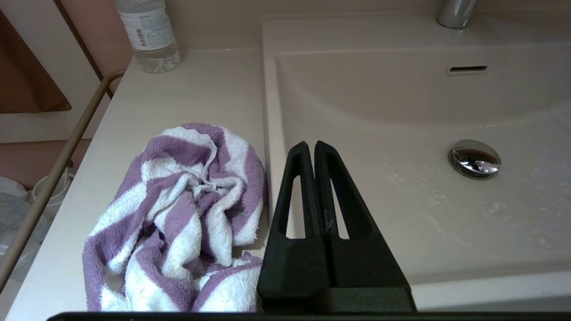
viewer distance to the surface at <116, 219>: 23.1 cm
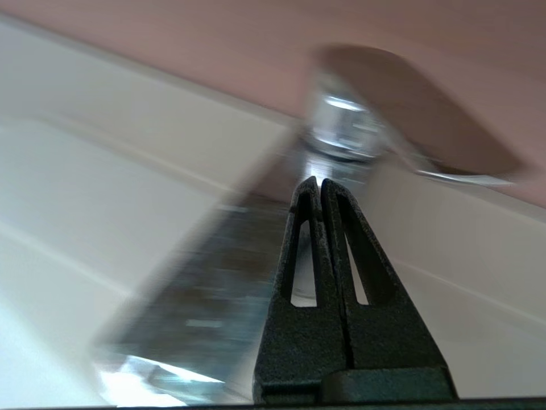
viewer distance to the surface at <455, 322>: 23.9 cm
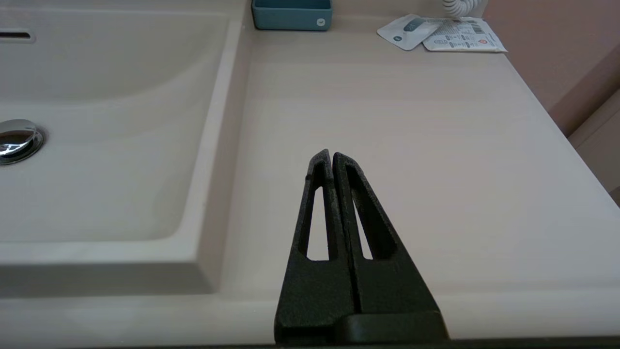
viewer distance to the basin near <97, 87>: 42.8 cm
